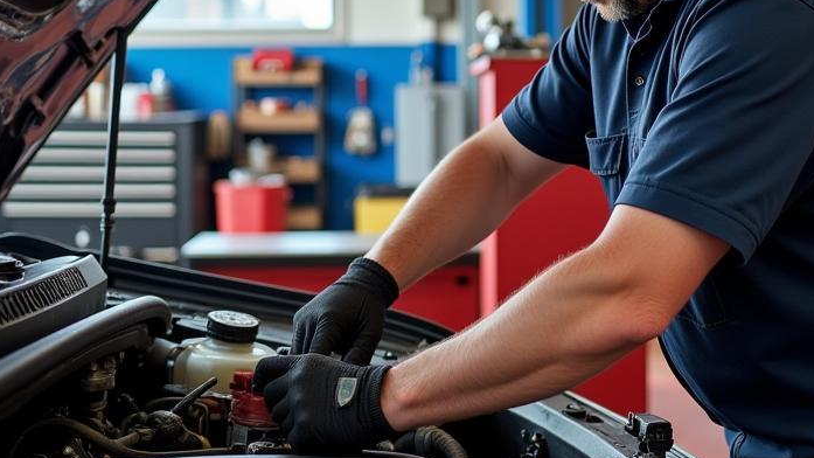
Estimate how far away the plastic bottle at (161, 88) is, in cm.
885.9
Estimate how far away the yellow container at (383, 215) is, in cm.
730.9
